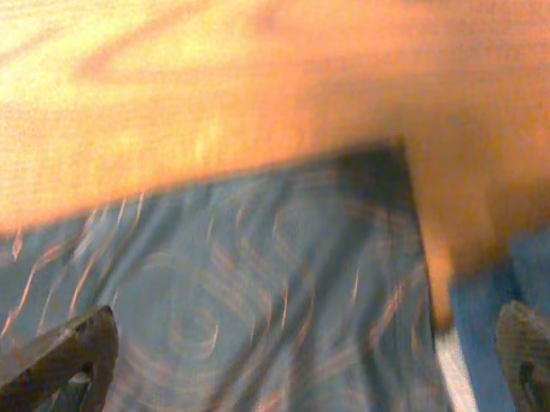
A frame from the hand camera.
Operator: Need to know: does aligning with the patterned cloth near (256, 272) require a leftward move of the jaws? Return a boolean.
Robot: True
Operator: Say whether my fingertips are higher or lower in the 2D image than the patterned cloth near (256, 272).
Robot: Lower.
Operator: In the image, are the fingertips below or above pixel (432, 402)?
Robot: Above.
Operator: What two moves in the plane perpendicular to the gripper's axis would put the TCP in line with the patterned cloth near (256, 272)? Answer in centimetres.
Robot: 3 cm to the left and 7 cm down.
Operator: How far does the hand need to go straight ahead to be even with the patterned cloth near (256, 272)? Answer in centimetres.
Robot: ~12 cm.
